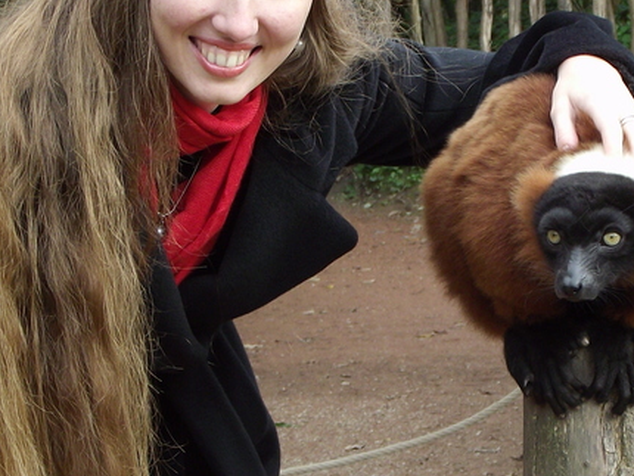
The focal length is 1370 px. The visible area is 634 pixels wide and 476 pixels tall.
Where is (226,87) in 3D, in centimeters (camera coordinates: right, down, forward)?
(-11, -18, 169)

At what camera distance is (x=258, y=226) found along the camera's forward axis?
1775mm

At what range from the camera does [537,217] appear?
2028 millimetres

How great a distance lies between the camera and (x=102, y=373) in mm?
1585

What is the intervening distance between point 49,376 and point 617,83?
2.88 feet

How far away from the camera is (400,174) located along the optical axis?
10580 millimetres

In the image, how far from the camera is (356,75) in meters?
1.99

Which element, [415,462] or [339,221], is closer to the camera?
[339,221]

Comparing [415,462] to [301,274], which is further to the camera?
[415,462]

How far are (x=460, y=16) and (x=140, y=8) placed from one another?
8639 millimetres

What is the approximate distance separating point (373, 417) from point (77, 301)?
15.8 feet

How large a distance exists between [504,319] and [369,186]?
28.0 feet

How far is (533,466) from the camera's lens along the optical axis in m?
1.86

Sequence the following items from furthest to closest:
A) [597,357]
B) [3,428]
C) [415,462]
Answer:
1. [415,462]
2. [597,357]
3. [3,428]

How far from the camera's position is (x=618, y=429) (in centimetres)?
182

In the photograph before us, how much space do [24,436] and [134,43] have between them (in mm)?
484

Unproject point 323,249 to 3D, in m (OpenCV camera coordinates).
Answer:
(0.01, 0.02, 1.82)

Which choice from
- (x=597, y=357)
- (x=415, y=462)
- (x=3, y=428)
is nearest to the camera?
(x=3, y=428)

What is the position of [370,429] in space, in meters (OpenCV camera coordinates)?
(0.24, 0.87, 6.14)

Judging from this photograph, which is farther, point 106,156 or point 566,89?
point 566,89

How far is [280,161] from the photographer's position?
5.96 feet

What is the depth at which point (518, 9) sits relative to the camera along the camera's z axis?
9.88 m

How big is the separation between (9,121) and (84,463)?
0.40 m
